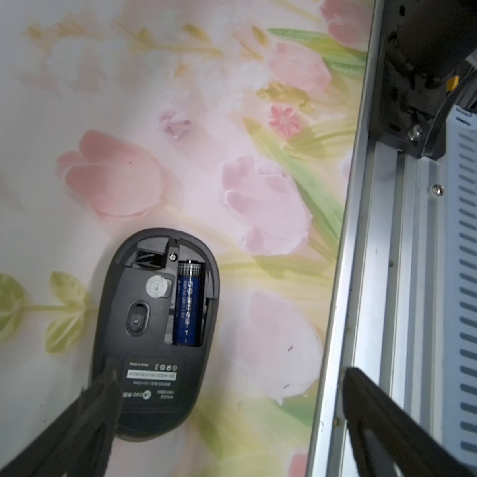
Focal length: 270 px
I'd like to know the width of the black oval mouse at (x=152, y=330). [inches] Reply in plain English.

To grasp the black oval mouse at (x=152, y=330), the gripper must open about 2.2 inches.

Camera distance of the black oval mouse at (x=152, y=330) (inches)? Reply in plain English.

The camera is separated from the black oval mouse at (x=152, y=330) by 5.2 inches.

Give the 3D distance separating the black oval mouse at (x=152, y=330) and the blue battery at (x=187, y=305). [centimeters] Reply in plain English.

The actual distance between the black oval mouse at (x=152, y=330) and the blue battery at (x=187, y=305) is close to 2.0 centimeters.

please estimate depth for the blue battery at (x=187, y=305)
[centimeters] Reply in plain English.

The camera is separated from the blue battery at (x=187, y=305) by 14.1 centimeters.

